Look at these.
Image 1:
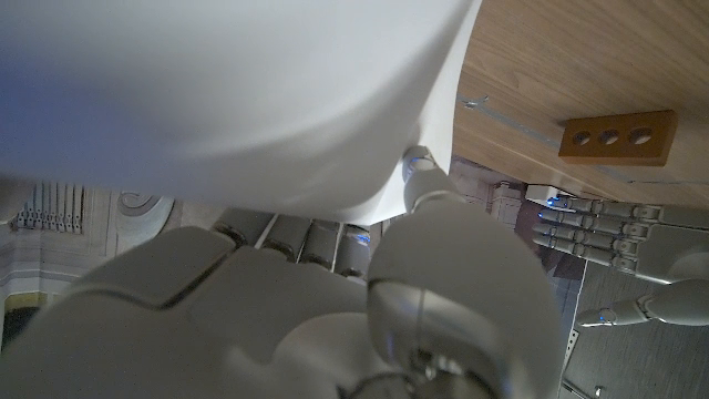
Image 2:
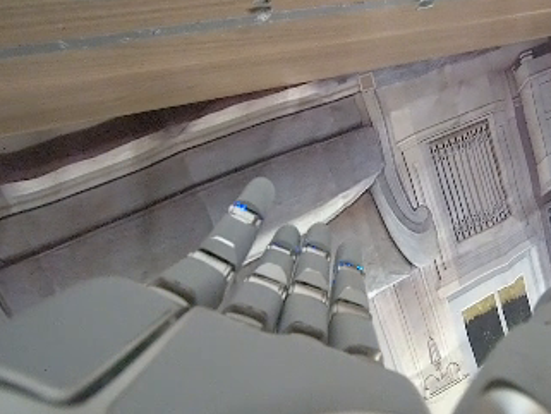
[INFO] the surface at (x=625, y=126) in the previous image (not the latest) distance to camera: 31.9 centimetres
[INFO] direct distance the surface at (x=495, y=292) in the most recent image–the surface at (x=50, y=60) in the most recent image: 73.6 centimetres
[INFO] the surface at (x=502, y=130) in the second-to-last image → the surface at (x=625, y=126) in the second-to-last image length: 16.9 centimetres
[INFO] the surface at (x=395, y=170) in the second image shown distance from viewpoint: 65.3 centimetres
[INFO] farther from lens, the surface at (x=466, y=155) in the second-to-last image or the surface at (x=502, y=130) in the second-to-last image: The surface at (x=466, y=155) in the second-to-last image
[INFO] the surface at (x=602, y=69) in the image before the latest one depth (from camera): 25.9 centimetres
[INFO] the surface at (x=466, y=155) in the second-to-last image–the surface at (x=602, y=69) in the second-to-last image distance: 43.0 centimetres
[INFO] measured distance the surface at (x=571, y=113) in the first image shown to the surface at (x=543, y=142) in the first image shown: 13.2 centimetres
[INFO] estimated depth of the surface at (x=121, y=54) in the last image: 36.4 centimetres
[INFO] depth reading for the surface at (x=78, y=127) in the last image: 58.2 centimetres
